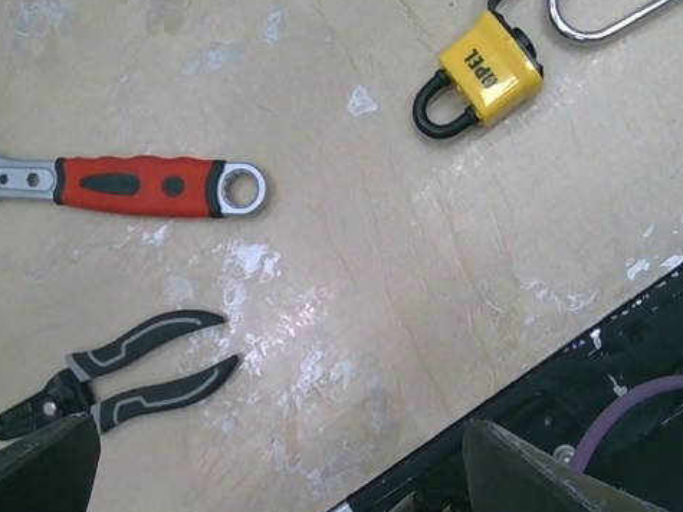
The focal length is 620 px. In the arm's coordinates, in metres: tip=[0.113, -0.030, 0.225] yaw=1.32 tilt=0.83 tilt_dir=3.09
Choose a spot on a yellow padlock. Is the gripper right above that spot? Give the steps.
Yellow padlock: pixel (491, 64)
Spot straight below the gripper: (373, 359)
Offset right in the image: about 0.063 m
Offset up in the image: about 0.154 m
Image right, in the arm's axes = (cos(yaw), sin(yaw)) = (cos(1.32), sin(1.32)) = (0.248, 0.969)
Image up, in the arm's axes = (-sin(yaw), cos(yaw)) = (-0.969, 0.248)
Move = offset right * image right + offset up * image up = 0.063 * (0.248, 0.969) + 0.154 * (-0.969, 0.248) = (-0.134, 0.099) m
Target = tip + move = (0.113, -0.030) + (-0.134, 0.099) = (-0.021, 0.069) m
Distance to move = sqrt((-0.134)^2 + 0.099^2) = 0.167 m
Lined up (within 0.02 m)? 0.167 >= 0.02, so no
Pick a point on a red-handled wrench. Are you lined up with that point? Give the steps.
Red-handled wrench: pixel (143, 186)
Spot straight below the gripper: (373, 359)
Offset right in the image: about -0.134 m
Offset up in the image: about 0.102 m
Image right, in the arm's axes = (cos(yaw), sin(yaw)) = (cos(1.32), sin(1.32)) = (0.248, 0.969)
Image up, in the arm's axes = (-sin(yaw), cos(yaw)) = (-0.969, 0.248)
Move = offset right * image right + offset up * image up = -0.134 * (0.248, 0.969) + 0.102 * (-0.969, 0.248) = (-0.132, -0.105) m
Target = tip + move = (0.113, -0.030) + (-0.132, -0.105) = (-0.019, -0.135) m
Distance to move = sqrt((-0.132)^2 + (-0.105)^2) = 0.169 m
Lined up (within 0.02 m)? 0.169 >= 0.02, so no
